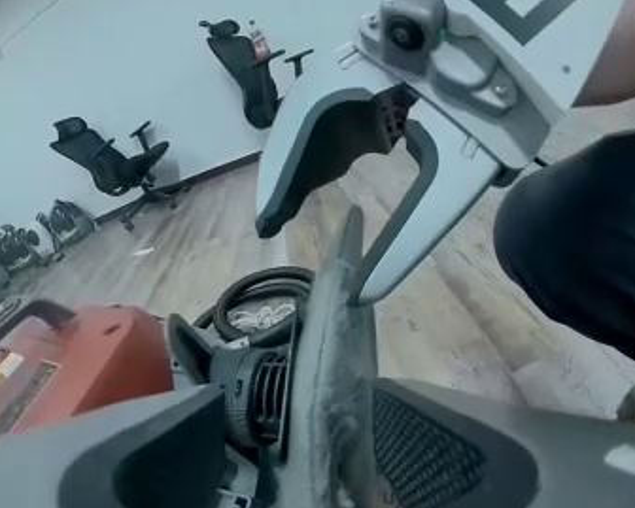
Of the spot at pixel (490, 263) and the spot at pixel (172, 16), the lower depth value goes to the spot at pixel (490, 263).
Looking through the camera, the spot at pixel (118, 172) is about 196 cm away.
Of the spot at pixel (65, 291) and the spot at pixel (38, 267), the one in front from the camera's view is the spot at pixel (65, 291).
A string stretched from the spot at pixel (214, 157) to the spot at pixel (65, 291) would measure 171 cm.
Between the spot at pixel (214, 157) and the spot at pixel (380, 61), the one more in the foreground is the spot at pixel (380, 61).
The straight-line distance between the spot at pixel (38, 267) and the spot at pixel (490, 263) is 363 cm.
